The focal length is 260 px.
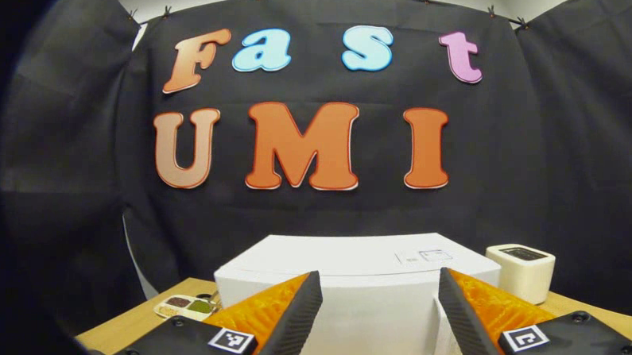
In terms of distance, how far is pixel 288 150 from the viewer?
2.680 feet

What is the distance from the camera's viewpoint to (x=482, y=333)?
66mm

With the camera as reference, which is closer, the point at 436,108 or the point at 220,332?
the point at 220,332

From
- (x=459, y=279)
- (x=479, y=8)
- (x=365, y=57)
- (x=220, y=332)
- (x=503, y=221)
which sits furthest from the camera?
(x=479, y=8)

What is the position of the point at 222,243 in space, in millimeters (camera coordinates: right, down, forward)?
(-344, 266, 850)

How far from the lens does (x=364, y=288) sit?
0.300m

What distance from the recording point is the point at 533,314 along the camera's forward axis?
0.064 metres

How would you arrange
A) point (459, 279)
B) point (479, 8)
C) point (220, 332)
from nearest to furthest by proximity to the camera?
point (220, 332)
point (459, 279)
point (479, 8)

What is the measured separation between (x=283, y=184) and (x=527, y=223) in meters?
0.890

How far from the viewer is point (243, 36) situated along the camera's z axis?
34.83 inches

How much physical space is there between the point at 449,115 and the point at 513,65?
491 millimetres

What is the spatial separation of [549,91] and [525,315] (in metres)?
1.147

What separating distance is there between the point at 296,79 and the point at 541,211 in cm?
107.3

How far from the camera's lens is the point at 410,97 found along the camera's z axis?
79.0 centimetres

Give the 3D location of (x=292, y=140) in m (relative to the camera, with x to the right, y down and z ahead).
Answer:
(-0.077, -0.133, 0.817)

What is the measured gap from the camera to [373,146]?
78.6 cm

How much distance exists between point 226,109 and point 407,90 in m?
0.645

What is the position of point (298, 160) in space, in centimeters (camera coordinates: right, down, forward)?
(-5.7, -6.0, 81.1)

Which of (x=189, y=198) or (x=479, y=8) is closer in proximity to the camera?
(x=189, y=198)

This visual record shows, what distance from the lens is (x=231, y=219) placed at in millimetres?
840

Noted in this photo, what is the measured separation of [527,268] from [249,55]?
45.84 inches

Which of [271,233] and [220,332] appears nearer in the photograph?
[220,332]

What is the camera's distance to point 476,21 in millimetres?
811
